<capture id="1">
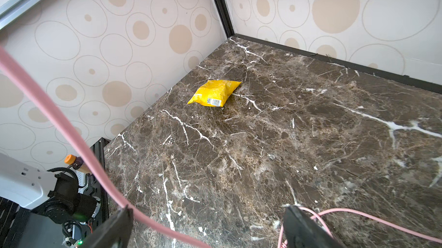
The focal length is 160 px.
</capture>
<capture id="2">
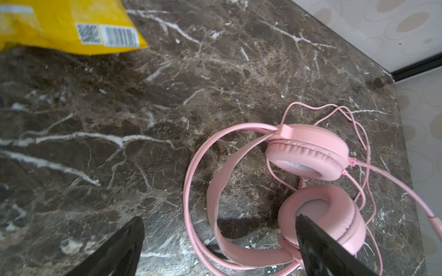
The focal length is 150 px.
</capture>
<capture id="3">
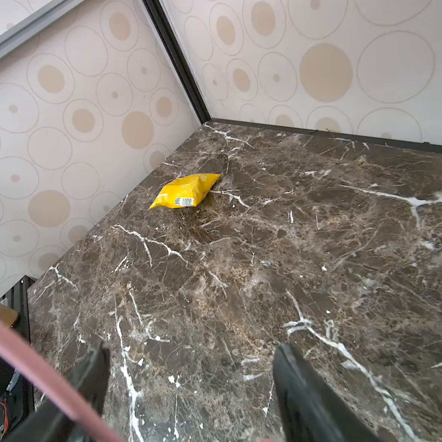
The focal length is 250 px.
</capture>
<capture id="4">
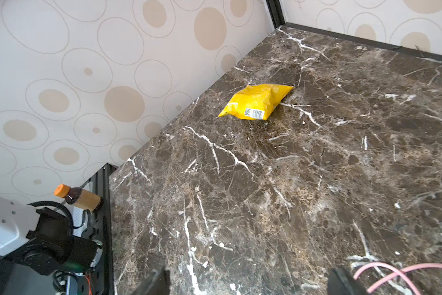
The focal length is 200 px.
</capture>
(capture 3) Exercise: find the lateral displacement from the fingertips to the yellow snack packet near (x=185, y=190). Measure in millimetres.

About 8 mm to the left, I think.

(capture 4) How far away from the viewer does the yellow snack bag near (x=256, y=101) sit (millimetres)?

About 414 mm from the camera.

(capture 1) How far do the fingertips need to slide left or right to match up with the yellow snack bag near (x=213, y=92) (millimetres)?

Something like 20 mm to the right.

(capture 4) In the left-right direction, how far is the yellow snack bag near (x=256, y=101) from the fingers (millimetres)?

18 mm to the right to line up with the yellow snack bag near (x=256, y=101).

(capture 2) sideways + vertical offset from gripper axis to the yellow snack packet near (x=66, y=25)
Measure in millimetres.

Approximately 126 mm to the left and 108 mm up.

